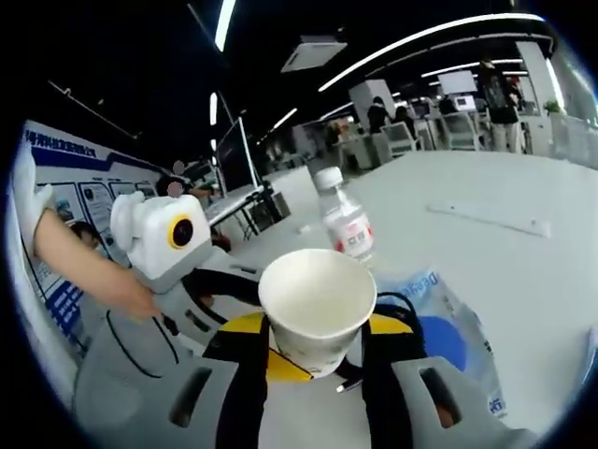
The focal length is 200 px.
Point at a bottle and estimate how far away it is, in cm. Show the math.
Pixel: (346, 220)
Endpoints: (324, 224), (363, 208)
Size in pixels = √((363 − 324)² + (224 − 208)²) = 42 px
Physical size ≈ 5.3 cm
Depth = focal length × physical size ÷ size in pixels = 200 × 5.3 ÷ 42 = 25.2 cm
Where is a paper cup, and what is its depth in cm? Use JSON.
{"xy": [316, 292], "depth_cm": 10.0}
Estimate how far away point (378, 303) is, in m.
0.231
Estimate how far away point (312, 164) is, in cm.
493.2
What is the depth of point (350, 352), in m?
0.195
